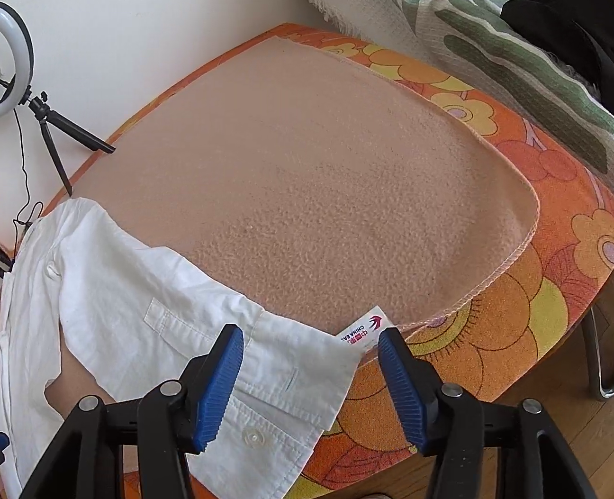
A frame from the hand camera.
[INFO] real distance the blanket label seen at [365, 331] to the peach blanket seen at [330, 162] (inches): 4.8
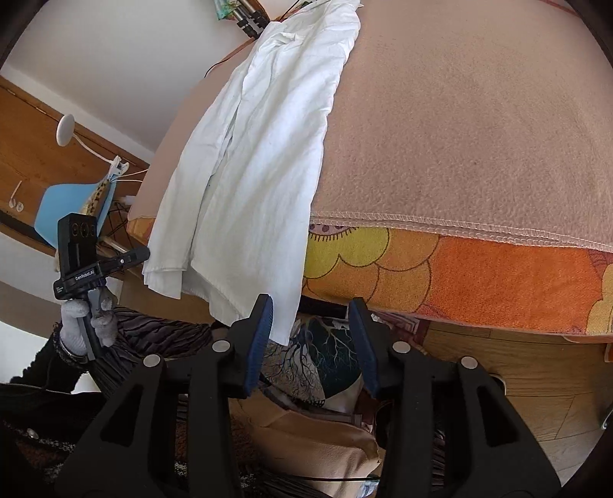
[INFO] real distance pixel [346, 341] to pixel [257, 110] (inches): 17.0
